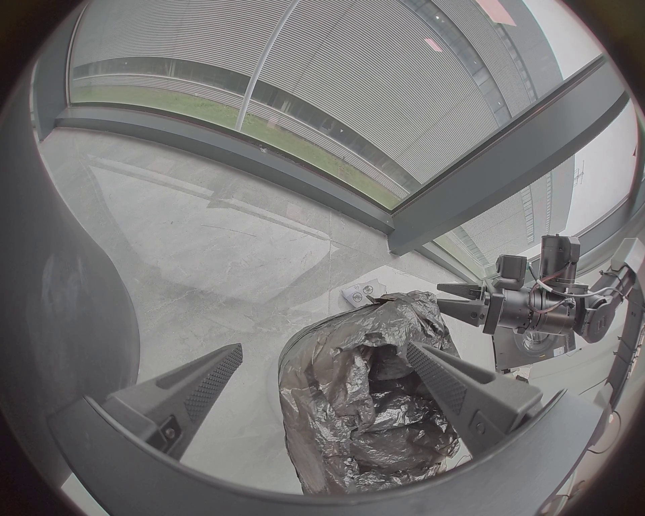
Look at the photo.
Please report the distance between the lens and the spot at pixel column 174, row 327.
22.0 centimetres.
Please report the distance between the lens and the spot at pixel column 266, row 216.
40.2 centimetres.
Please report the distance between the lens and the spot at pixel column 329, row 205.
53.1 centimetres.
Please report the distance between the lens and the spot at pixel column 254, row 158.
39.7 centimetres.
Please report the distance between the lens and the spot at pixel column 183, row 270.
26.1 centimetres.
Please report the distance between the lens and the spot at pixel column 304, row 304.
36.8 centimetres.
